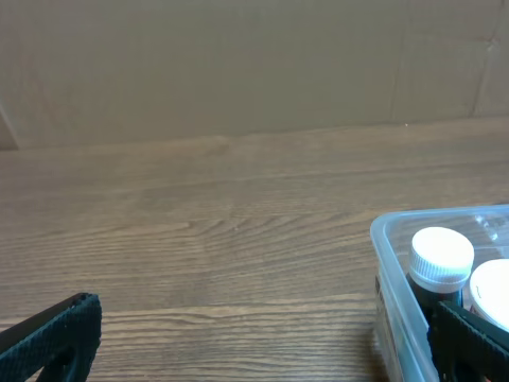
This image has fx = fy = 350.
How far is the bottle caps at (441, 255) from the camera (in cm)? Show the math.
True size ≈ 3.4 cm
Edge pixels: (437, 292), (445, 227)
Size in pixels = √((445 - 437)² + (292 - 227)²) = 65 px
Depth = focal length × true size / size in pixels = 350 × 3.4 / 65 = 18.3 cm
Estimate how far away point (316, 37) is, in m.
0.527
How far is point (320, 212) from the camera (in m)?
0.396
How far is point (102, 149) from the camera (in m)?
0.590
